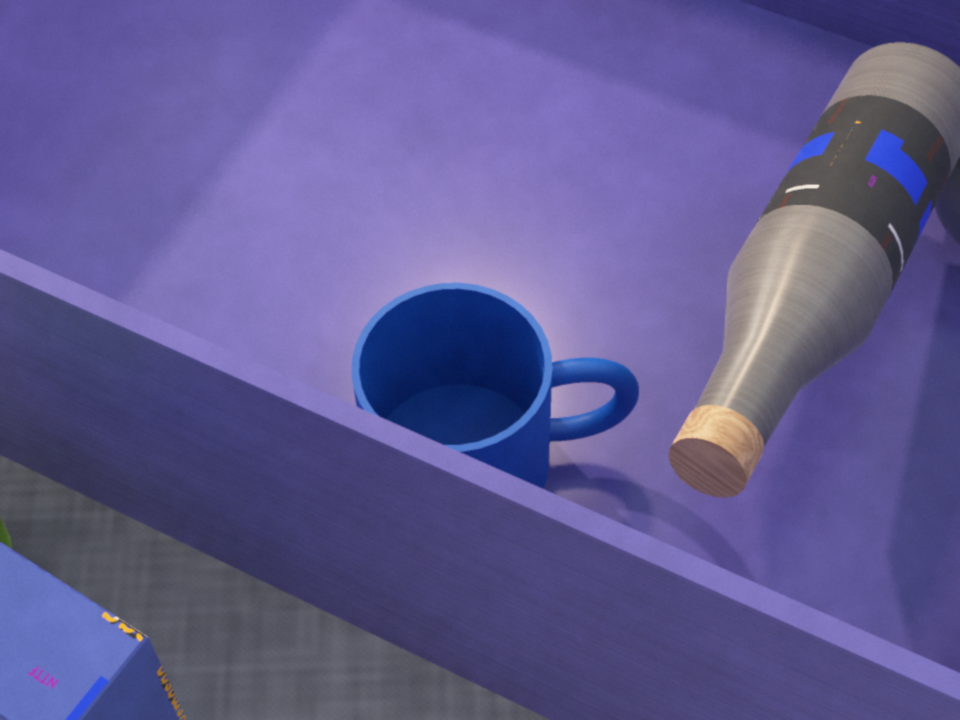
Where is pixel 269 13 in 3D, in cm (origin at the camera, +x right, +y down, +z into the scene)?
(-10.9, -18.0, 85.2)

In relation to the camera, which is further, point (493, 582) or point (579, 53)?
point (579, 53)

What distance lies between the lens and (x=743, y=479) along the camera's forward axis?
1.914 feet

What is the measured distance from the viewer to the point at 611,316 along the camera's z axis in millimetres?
746

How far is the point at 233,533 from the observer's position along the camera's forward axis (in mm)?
652

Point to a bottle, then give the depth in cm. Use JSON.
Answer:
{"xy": [824, 254], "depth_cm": 61.9}

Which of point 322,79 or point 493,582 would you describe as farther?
point 322,79

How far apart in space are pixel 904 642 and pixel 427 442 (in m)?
0.248

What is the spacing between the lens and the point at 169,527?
2.244 ft

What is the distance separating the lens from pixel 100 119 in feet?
2.674

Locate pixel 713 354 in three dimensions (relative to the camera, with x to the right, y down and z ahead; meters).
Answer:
(0.104, -0.002, 0.734)

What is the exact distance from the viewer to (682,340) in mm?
738

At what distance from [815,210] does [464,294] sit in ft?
0.467

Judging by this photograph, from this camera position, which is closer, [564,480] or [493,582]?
[493,582]

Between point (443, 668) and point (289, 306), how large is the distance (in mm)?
189

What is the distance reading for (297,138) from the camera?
80.6cm

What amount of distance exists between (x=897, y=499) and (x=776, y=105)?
222 millimetres

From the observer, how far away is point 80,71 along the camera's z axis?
83.3 cm
